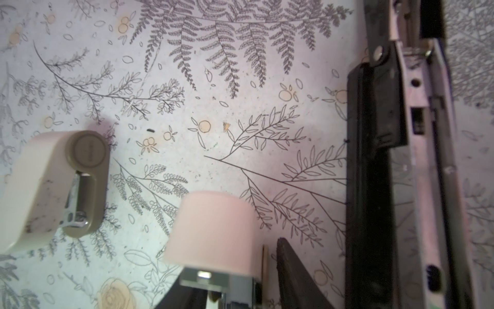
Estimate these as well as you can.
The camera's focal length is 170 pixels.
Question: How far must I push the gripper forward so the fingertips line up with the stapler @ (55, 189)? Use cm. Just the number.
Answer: 1.9

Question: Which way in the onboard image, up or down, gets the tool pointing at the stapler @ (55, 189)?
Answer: up

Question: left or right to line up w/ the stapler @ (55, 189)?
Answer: left

